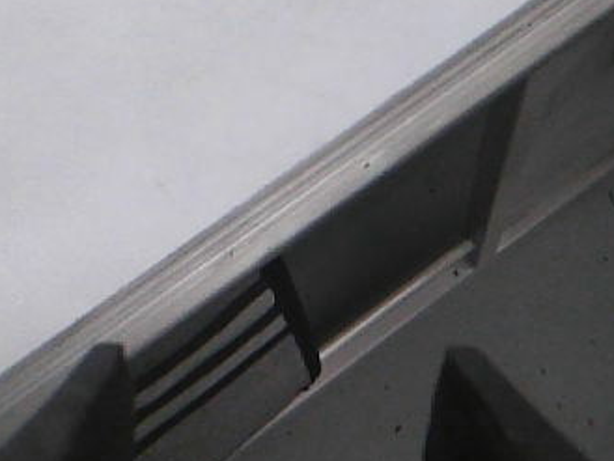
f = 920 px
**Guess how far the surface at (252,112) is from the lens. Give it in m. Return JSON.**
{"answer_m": 0.261}

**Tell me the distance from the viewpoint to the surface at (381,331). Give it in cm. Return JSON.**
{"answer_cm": 68.4}

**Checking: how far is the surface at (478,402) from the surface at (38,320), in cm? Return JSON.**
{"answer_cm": 18.2}

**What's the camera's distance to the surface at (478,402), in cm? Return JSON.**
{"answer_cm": 9.9}

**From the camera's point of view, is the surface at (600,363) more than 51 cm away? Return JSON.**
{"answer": true}

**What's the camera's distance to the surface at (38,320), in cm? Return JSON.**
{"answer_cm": 25.5}

